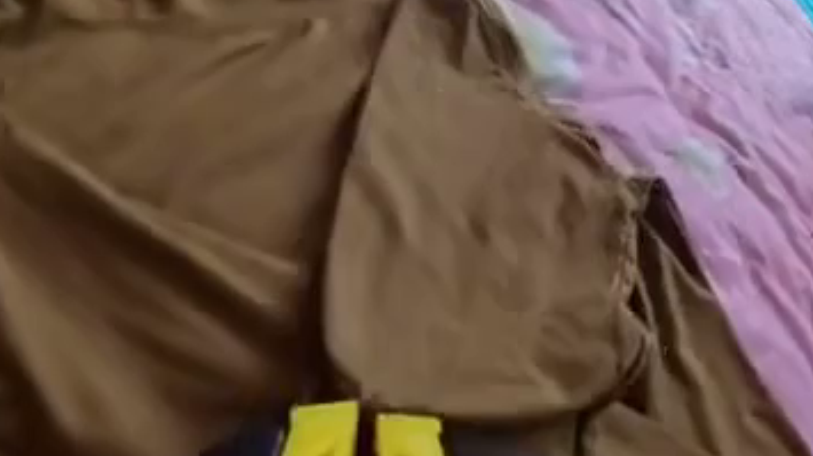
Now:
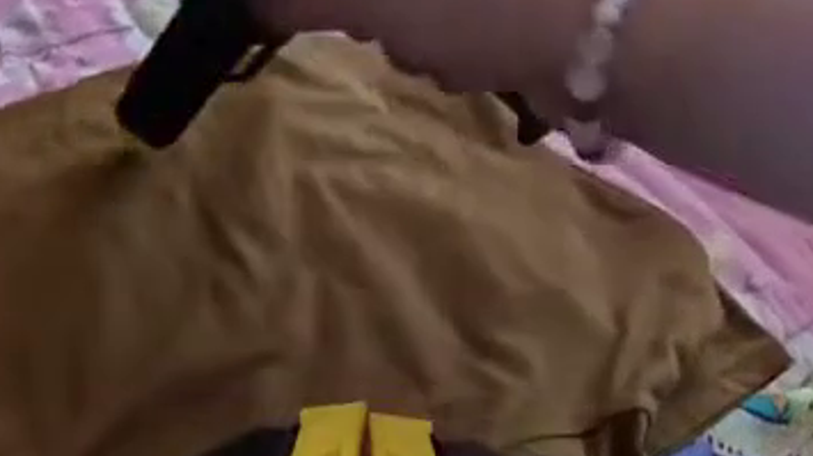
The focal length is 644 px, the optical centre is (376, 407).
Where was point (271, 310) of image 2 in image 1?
out of view
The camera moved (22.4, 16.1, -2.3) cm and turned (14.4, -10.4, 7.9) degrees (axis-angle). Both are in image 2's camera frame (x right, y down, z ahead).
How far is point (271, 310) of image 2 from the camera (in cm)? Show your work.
In image 1: out of view, so can't triangulate
Depth ≈ 25.8 cm
